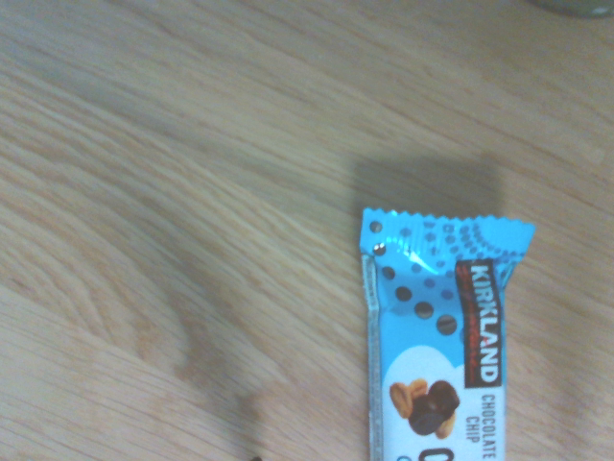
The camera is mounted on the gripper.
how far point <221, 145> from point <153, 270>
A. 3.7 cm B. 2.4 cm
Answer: A
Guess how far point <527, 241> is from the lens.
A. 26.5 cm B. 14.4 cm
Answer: B
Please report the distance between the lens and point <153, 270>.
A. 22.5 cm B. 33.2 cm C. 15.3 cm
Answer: C
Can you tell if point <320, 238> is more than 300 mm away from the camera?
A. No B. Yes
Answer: A
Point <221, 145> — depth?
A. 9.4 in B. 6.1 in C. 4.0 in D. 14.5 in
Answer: B
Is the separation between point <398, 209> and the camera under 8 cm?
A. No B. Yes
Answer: A
